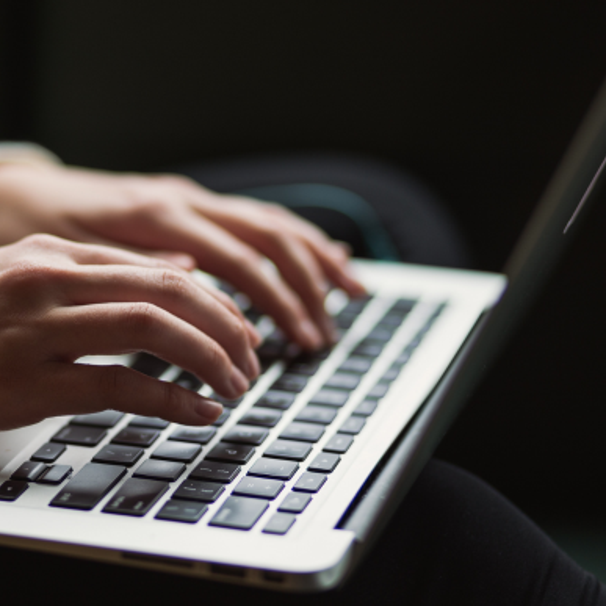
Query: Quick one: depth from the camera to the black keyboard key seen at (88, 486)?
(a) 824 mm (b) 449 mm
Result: (b) 449 mm
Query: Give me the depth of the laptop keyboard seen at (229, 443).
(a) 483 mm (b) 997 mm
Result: (a) 483 mm
